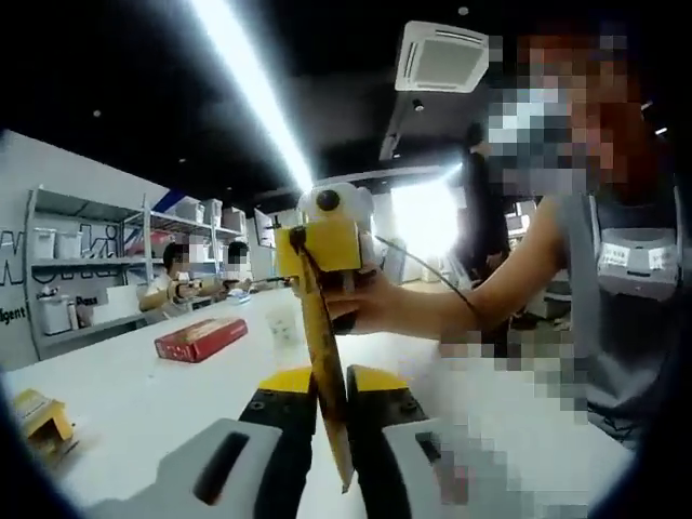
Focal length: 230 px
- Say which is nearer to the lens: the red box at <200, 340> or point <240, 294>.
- The red box at <200, 340>.
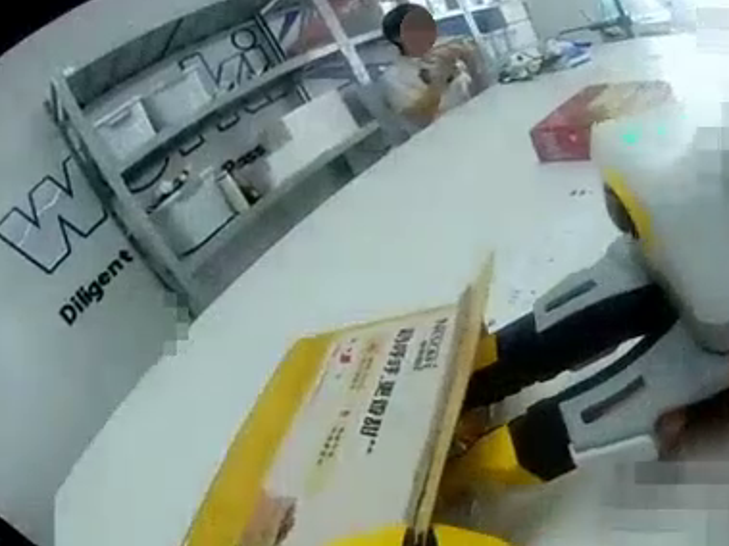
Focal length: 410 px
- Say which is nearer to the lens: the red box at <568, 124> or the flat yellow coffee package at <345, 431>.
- The flat yellow coffee package.
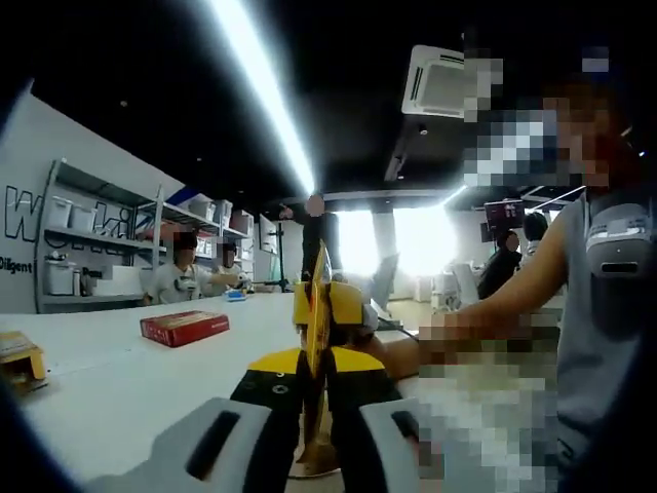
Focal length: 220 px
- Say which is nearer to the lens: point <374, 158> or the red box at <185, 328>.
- The red box at <185, 328>.
